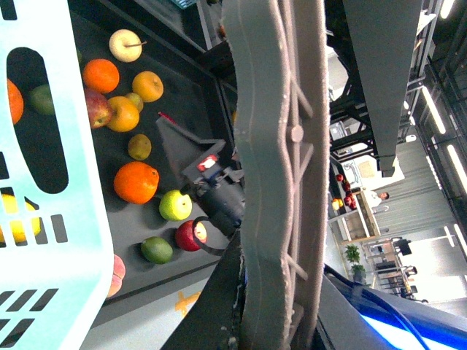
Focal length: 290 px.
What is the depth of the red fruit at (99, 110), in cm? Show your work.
Real span ≈ 7.1 cm
Edge pixels: (96, 91), (102, 126)
Span in the image = √((102 − 96)² + (126 − 91)²) = 36 px
Depth = focal length × real span ÷ span in the image = 290 × 7.1 ÷ 36 = 57.2 cm
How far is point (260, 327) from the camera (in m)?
0.06
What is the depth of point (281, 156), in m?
0.06
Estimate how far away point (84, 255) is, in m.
0.23
